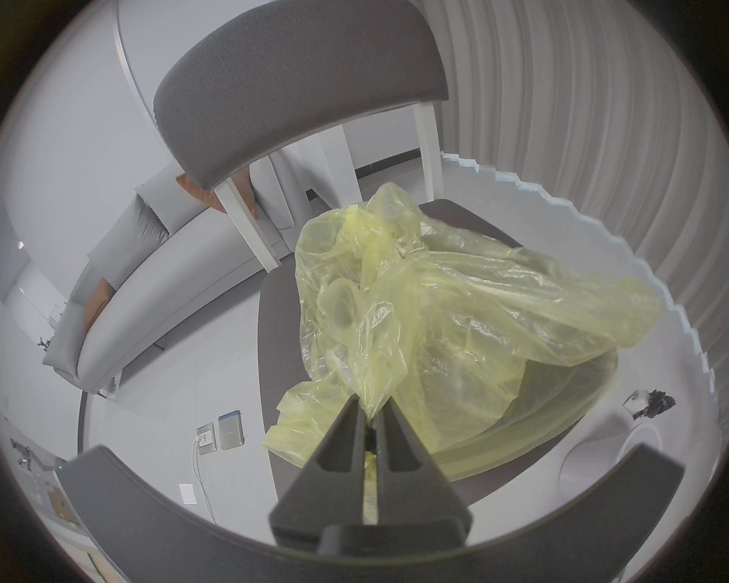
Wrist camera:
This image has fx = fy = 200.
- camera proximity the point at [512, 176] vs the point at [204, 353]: the point at [204, 353]
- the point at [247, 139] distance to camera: 18.6 cm
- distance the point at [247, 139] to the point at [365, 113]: 16.2 cm
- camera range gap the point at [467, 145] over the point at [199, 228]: 47.5 cm
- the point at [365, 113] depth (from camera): 21.4 cm
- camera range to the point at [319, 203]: 144.7 cm
